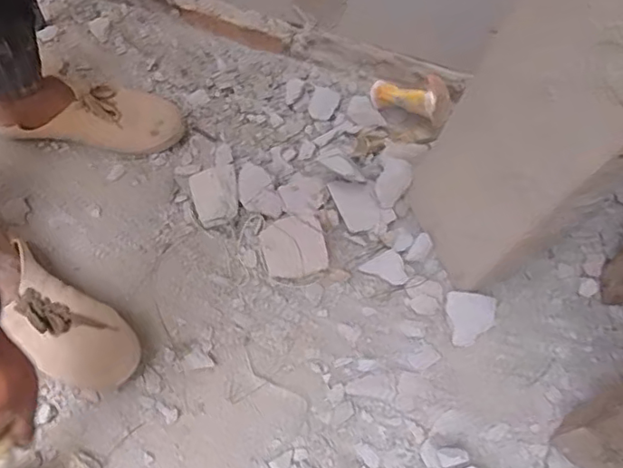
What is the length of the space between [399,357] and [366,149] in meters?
0.273

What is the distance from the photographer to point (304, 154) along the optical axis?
0.819 metres

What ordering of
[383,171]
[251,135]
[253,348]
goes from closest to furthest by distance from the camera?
[253,348] < [383,171] < [251,135]

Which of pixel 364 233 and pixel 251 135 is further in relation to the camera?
pixel 251 135

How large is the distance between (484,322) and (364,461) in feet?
0.714

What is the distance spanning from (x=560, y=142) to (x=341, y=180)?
32.2 centimetres

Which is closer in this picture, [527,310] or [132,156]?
[527,310]

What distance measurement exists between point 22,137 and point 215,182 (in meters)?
0.299

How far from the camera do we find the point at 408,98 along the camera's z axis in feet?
2.644

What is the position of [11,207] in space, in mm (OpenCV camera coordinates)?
(-399, -36, 761)

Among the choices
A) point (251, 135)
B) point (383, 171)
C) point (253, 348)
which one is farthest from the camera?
point (251, 135)

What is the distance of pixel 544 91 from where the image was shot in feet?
1.669

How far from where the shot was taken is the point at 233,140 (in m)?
0.833

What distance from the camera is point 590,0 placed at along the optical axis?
0.441m

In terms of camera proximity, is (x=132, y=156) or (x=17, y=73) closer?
(x=17, y=73)

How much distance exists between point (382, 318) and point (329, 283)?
0.077 meters

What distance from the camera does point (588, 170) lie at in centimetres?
48.1

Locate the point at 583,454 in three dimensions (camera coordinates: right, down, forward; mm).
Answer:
(273, 223, 617)

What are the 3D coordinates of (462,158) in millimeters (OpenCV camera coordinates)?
(165, -83, 671)

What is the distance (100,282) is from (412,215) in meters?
0.411

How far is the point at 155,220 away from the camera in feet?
2.516

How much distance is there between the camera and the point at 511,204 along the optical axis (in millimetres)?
599

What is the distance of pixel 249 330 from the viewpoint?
702 millimetres
